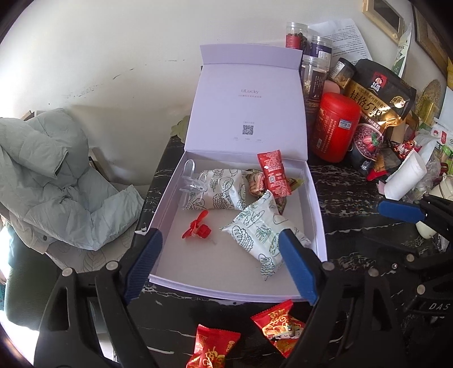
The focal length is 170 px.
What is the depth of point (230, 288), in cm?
19.8
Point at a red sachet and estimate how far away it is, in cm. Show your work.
Position in the image: (271, 164)
Edge pixels: (264, 177), (284, 171)
Span in the image = √((284 - 264)² + (177 - 171)²) = 21 px
Real span ≈ 3.2 cm
Depth = focal length × real span / span in the image = 170 × 3.2 / 21 = 25.9 cm
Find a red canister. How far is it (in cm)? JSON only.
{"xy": [339, 115], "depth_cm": 27.9}
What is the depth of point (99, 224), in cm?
50.5
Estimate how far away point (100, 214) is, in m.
0.529
